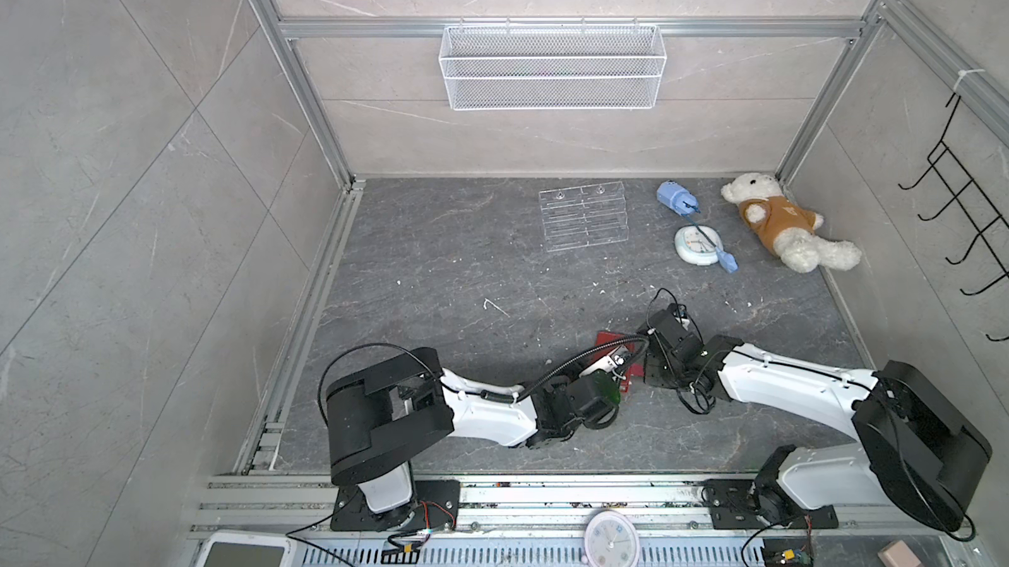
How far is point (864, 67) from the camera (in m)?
0.988
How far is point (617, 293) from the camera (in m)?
1.008
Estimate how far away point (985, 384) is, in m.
0.711
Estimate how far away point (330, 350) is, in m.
0.922
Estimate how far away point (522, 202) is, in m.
1.183
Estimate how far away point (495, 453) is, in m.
0.806
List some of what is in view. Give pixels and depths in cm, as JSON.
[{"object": "white teddy bear brown shirt", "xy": [792, 232], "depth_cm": 100.9}, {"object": "pink eraser block", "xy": [896, 555], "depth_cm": 68.9}, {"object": "white tablet device", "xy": [232, 550], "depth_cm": 67.4}, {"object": "clear acrylic organizer", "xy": [590, 214], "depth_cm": 110.1}, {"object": "white wire mesh basket", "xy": [482, 75], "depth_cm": 95.6}, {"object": "small blue brush", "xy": [727, 259], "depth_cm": 100.8}]
